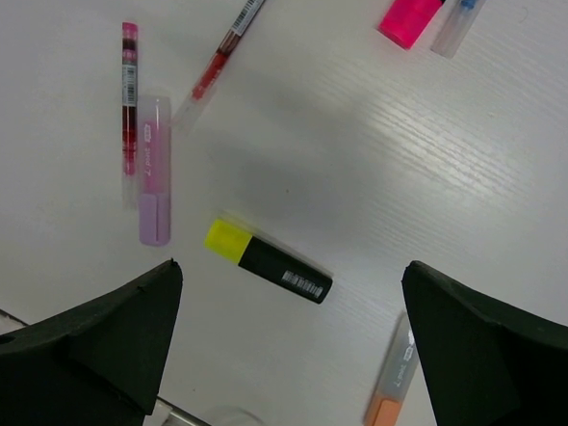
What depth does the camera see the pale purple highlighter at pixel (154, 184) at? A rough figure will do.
30 cm
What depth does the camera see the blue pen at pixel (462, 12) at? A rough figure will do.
24 cm
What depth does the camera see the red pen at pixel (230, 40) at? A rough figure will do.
27 cm
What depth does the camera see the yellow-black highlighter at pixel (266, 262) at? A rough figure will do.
30 cm
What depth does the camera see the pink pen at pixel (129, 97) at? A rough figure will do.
29 cm
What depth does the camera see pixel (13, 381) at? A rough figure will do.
6 cm
